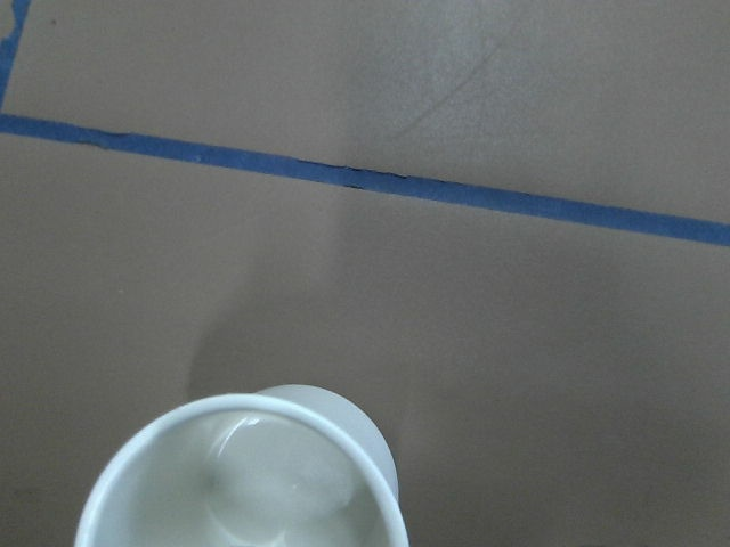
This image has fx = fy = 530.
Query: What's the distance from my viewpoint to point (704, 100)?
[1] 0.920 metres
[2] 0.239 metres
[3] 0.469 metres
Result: [2] 0.239 metres
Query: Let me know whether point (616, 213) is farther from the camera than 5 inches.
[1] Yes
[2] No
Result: [1] Yes
